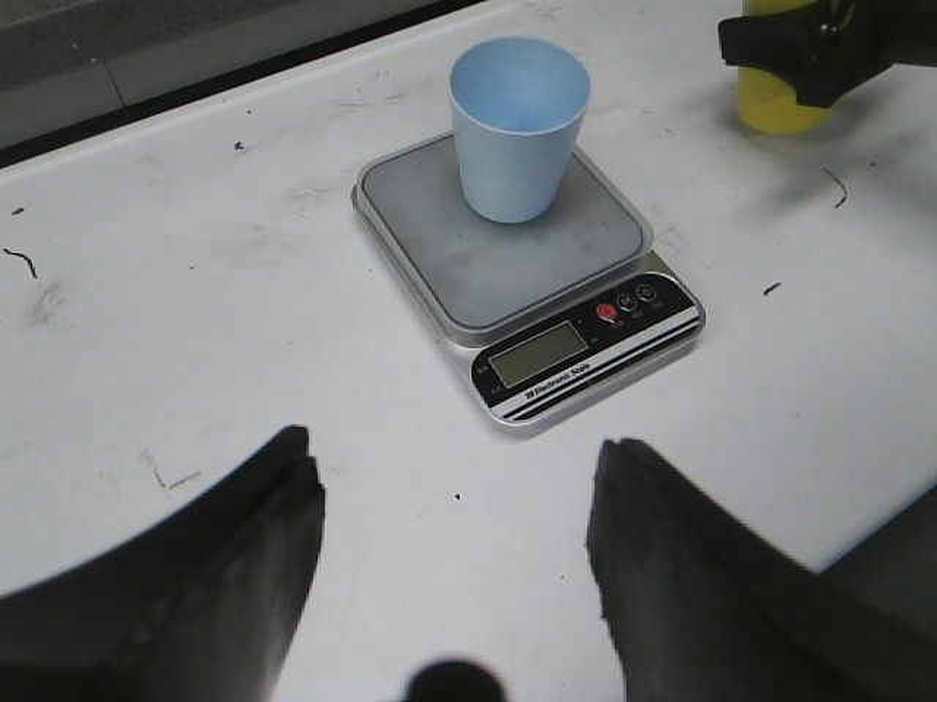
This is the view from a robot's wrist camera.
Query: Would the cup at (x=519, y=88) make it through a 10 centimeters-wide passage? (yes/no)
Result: yes
